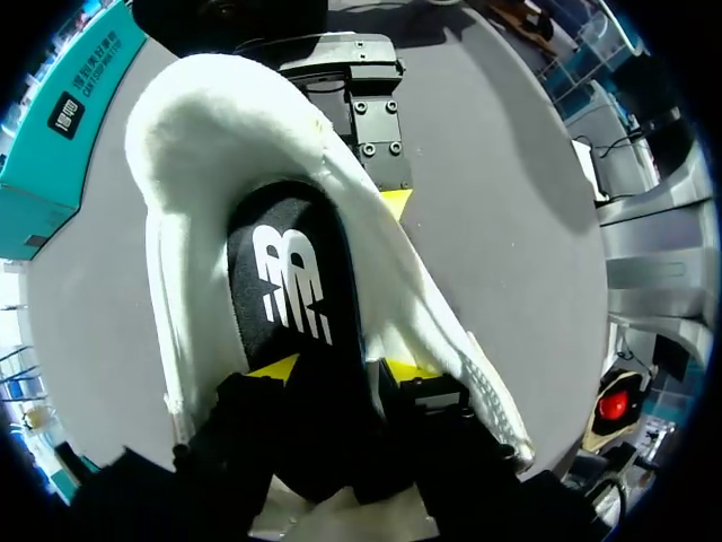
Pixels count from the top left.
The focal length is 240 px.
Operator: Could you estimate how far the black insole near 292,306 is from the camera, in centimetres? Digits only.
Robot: 11.1
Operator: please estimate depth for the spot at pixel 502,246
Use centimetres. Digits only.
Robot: 15.7
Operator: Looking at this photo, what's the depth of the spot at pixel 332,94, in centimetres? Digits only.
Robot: 15.1
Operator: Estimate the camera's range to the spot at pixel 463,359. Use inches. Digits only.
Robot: 2.7
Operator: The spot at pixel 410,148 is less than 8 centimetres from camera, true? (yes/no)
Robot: No
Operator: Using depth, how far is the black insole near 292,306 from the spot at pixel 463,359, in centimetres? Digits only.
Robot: 7.8
